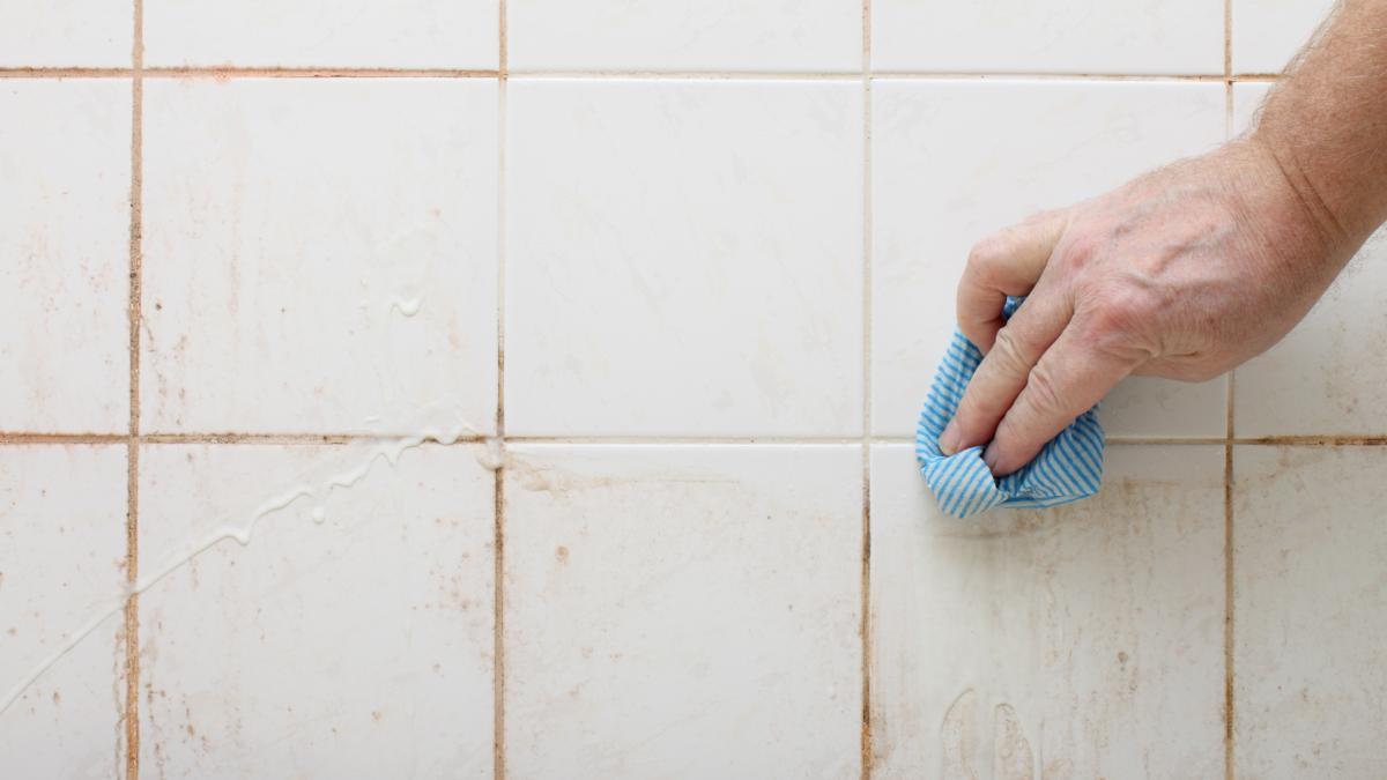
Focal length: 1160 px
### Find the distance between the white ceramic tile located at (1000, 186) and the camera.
The depth is 0.49 m.

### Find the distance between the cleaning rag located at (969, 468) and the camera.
The depth is 0.46 m.

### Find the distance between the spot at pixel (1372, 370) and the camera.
The depth is 0.49 m.

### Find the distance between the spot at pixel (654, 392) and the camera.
The depth is 0.49 m.

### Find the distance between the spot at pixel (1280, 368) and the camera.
The depth is 0.49 m.

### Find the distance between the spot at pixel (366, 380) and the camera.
The depth is 0.49 m.

